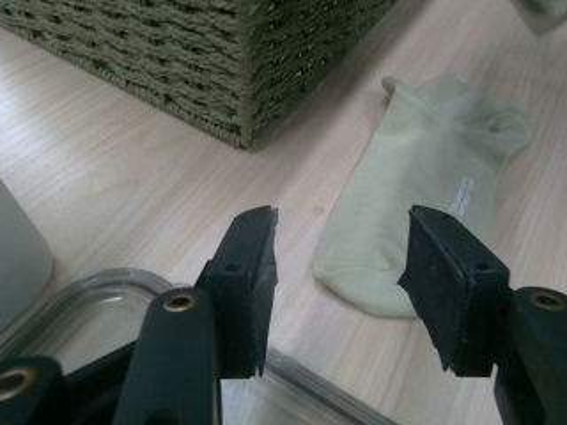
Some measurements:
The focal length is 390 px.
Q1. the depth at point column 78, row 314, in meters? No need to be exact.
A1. About 0.16 meters

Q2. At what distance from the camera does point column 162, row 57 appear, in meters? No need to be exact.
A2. About 0.20 meters

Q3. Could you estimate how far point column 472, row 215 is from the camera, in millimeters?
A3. About 197 millimeters

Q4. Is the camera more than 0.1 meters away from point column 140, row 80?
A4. Yes

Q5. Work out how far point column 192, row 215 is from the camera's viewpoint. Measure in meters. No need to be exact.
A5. About 0.19 meters

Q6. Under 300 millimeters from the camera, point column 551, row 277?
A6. Yes

